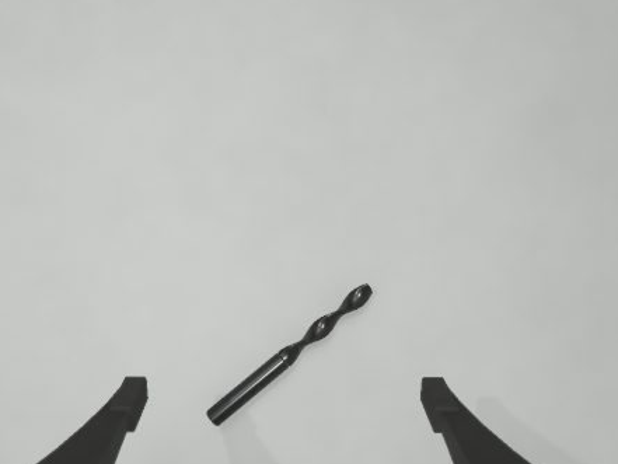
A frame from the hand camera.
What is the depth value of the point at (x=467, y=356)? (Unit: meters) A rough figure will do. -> 0.23 m
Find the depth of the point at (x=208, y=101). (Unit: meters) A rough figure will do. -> 0.23 m
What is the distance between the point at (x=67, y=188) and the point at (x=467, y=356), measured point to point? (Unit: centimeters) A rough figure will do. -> 16 cm
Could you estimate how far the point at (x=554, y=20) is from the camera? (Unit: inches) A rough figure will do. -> 10 in
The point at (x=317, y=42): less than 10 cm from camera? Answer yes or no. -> no
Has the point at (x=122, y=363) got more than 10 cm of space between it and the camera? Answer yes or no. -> yes
